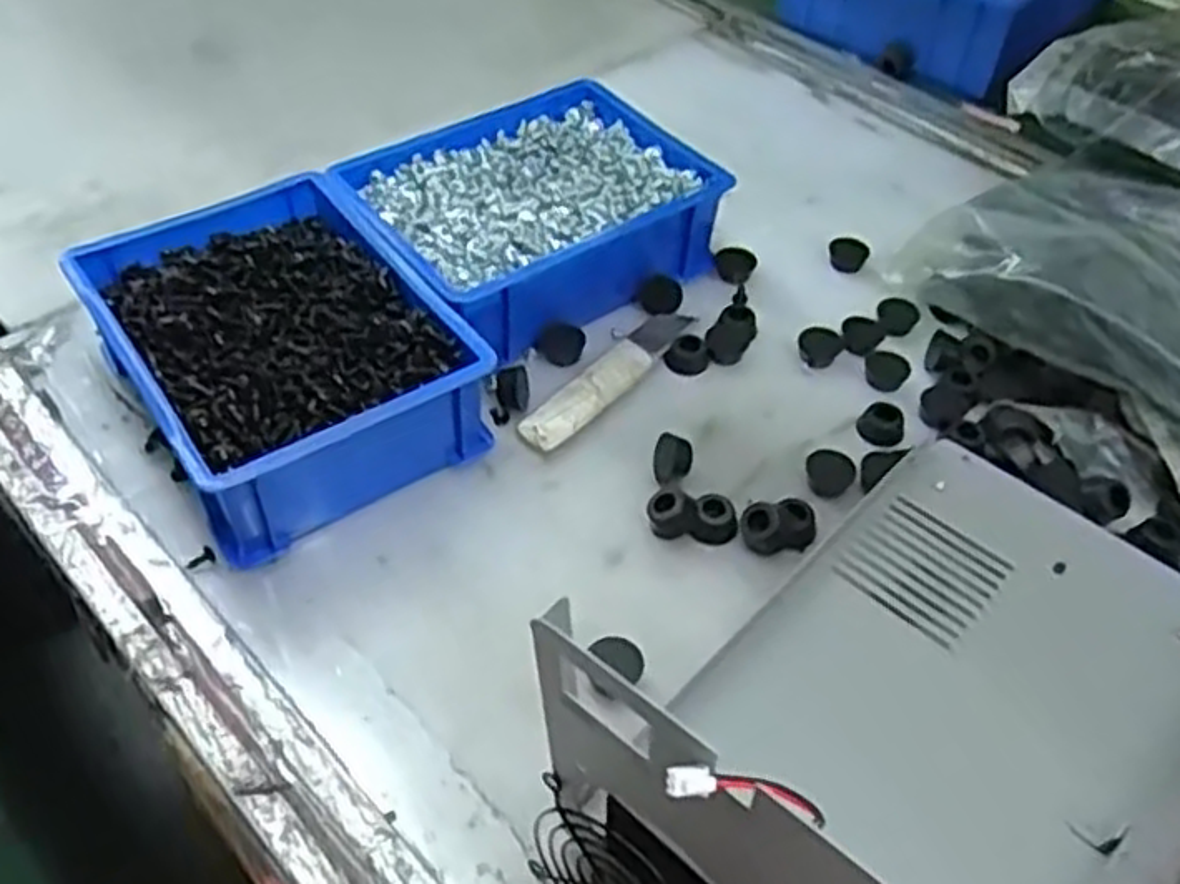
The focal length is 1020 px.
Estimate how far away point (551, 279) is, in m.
0.576
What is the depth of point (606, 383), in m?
0.556
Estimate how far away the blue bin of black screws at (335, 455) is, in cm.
52.2
